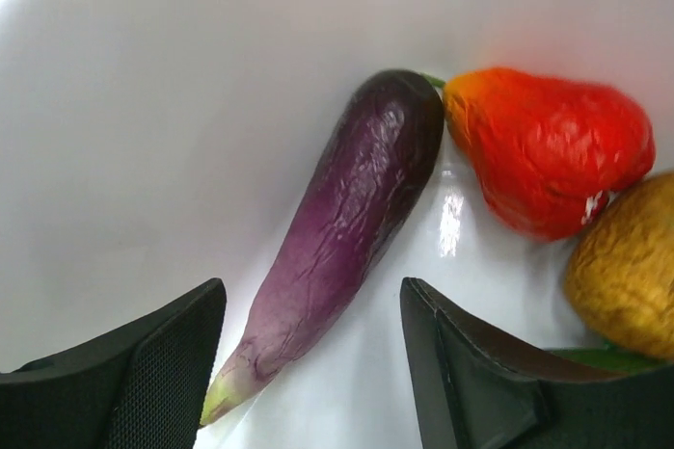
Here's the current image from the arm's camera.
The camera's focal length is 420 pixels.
In reality, the purple eggplant at <378, 158> is 3.6 cm wide.
Along its longest axis, the purple eggplant at <378, 158> measures 13.8 cm.
